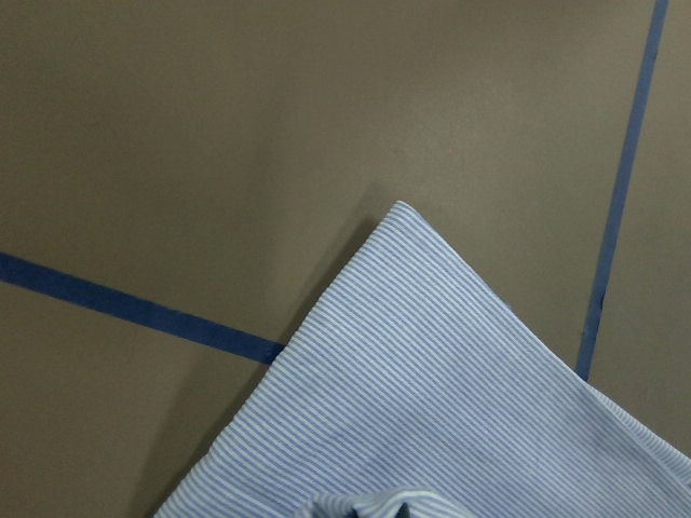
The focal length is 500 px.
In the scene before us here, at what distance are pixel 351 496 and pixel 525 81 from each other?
8.87 inches

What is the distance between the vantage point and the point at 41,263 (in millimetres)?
183

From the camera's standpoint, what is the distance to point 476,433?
228 millimetres

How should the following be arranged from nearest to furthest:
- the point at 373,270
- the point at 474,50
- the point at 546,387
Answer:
the point at 373,270 → the point at 546,387 → the point at 474,50

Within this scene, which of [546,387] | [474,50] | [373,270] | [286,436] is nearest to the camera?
[286,436]

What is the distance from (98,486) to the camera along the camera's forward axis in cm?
18.2

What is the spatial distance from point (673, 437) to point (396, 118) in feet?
0.79

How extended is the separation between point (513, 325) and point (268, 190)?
5.14 inches

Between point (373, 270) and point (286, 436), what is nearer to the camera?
point (286, 436)

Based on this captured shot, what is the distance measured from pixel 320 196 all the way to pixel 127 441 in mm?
126

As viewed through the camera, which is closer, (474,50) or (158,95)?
(158,95)

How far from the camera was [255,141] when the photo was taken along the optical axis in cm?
22.2

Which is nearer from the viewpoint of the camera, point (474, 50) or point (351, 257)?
point (351, 257)

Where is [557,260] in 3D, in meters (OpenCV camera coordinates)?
(0.114, -0.001, 0.271)

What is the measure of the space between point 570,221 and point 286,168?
159mm

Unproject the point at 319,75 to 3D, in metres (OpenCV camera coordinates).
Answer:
(-0.013, -0.087, 0.234)

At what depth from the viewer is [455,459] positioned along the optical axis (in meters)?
0.22

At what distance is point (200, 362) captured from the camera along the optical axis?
198 mm

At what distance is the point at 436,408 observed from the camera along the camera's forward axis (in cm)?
22.1

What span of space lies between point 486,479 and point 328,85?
195 millimetres

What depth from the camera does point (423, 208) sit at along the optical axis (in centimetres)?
24.6

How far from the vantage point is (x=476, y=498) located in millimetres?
225

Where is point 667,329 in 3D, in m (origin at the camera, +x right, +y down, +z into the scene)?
(0.189, 0.040, 0.294)
